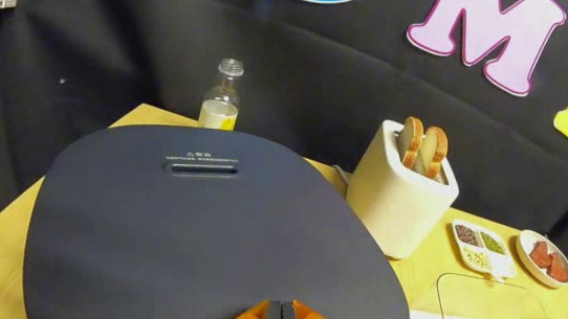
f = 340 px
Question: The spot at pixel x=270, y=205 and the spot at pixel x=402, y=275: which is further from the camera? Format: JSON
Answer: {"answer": "spot at pixel x=402, y=275"}

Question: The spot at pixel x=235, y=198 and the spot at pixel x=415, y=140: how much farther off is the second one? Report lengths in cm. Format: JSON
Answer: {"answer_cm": 25.4}

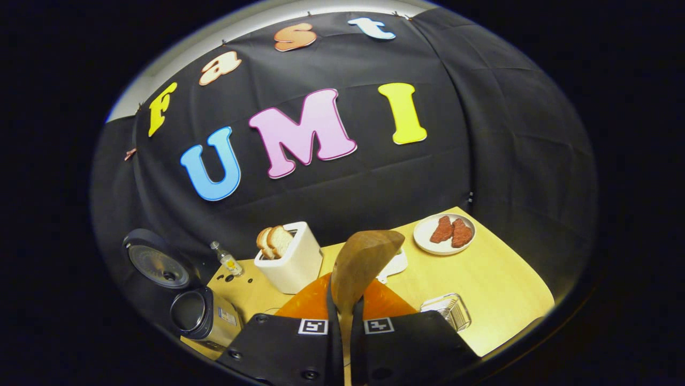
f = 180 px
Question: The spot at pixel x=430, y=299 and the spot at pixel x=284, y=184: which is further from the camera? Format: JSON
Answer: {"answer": "spot at pixel x=284, y=184"}

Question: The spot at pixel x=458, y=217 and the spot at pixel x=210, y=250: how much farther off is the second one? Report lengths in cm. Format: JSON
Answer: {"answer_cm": 16.4}

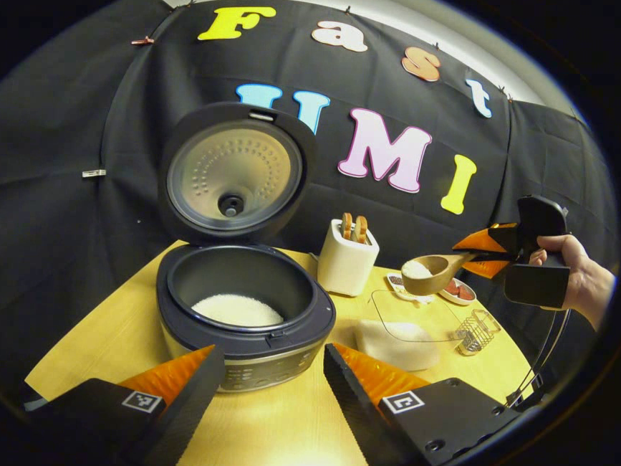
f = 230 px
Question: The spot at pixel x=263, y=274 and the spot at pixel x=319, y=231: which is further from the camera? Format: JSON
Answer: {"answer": "spot at pixel x=319, y=231"}

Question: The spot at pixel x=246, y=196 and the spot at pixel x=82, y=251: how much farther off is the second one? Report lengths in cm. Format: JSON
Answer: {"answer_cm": 16.5}

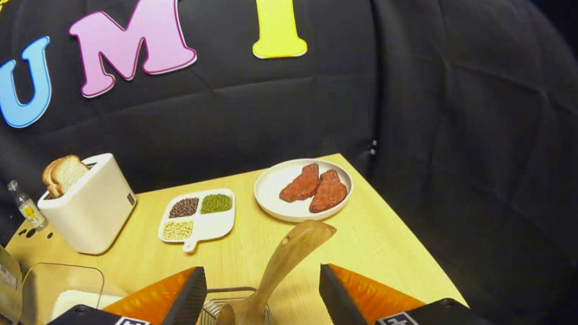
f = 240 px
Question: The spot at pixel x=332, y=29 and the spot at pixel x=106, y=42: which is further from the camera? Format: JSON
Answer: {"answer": "spot at pixel x=332, y=29"}

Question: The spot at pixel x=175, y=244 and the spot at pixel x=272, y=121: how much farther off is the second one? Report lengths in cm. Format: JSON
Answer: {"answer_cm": 30.4}

